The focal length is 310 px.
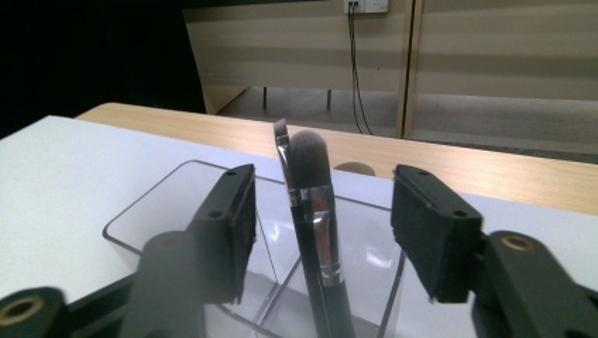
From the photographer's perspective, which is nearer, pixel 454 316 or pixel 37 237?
pixel 454 316

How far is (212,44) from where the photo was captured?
1560 millimetres

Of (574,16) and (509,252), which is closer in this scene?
(509,252)

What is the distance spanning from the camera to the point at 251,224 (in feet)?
0.306

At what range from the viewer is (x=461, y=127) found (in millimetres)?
1522

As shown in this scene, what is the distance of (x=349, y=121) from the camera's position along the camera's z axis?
1.657 metres

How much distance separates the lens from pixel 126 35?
1.027 metres

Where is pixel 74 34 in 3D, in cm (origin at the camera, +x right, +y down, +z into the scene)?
(-66.4, -39.7, 90.0)

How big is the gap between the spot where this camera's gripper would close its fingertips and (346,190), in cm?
17.6

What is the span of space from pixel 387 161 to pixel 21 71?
97.7 centimetres

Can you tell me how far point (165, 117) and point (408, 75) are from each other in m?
1.108

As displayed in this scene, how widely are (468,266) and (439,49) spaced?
1.359 meters

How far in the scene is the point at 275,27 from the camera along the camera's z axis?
1.389 m

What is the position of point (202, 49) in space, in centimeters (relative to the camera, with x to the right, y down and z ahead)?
(-50.4, -62.3, 160.5)

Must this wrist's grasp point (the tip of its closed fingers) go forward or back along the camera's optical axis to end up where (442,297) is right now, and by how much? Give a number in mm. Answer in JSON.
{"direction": "back", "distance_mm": 37}

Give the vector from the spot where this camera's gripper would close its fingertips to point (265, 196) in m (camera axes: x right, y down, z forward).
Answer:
(-0.026, 0.009, 0.052)

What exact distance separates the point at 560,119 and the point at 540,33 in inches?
24.15

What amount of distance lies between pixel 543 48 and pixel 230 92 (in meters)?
1.633

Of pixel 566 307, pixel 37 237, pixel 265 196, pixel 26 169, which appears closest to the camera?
pixel 566 307

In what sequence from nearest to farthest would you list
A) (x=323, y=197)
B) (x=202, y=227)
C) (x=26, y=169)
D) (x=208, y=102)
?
(x=202, y=227) → (x=323, y=197) → (x=26, y=169) → (x=208, y=102)

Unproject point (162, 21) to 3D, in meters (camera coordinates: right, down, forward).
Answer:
(-0.502, -0.544, 1.129)

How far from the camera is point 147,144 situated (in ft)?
1.326

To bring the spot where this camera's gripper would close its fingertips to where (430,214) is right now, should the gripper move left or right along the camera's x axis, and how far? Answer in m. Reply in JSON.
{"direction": "right", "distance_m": 0.024}

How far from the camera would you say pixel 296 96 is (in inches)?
79.05

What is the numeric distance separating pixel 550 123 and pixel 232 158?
169.6 cm

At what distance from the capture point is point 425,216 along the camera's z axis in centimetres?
7.8

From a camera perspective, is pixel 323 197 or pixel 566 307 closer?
pixel 566 307
